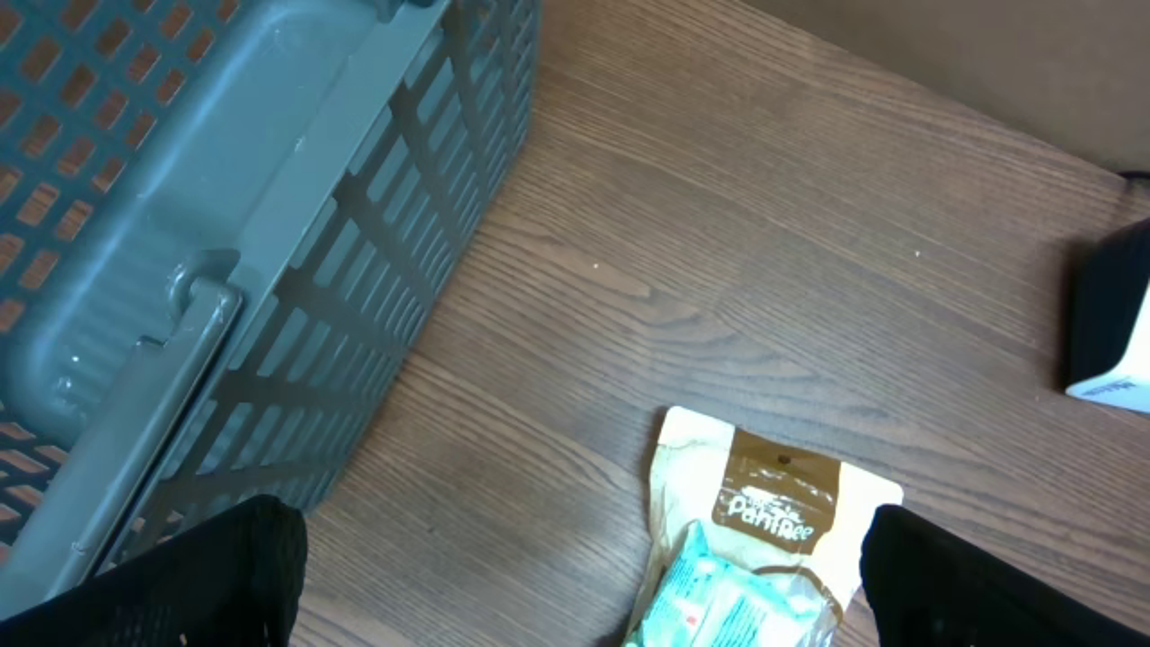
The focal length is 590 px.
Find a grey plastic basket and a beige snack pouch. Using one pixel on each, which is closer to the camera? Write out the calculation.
Grey plastic basket: at (261, 144), depth ≈ 42.7 cm
Beige snack pouch: at (777, 504), depth ≈ 35.5 cm
Comparison: 35.5 < 42.7
Answer: beige snack pouch
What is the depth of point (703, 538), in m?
0.349
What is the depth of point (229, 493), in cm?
23.7
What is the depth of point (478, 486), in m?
0.394
